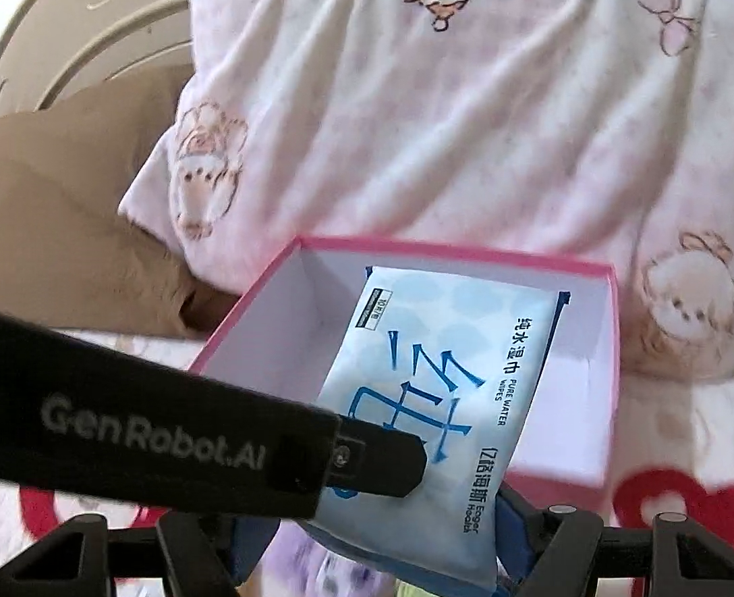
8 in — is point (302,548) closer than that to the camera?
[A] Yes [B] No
[B]
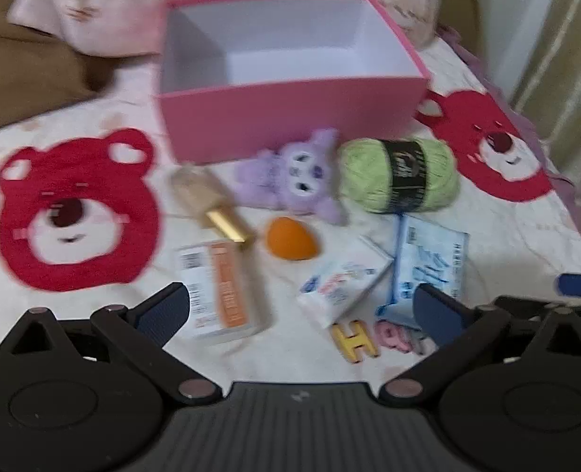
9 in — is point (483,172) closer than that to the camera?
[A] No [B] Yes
[A]
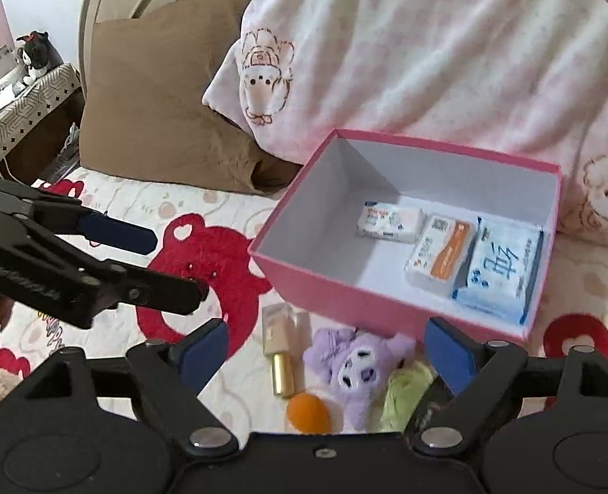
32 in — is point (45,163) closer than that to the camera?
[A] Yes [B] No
[B]
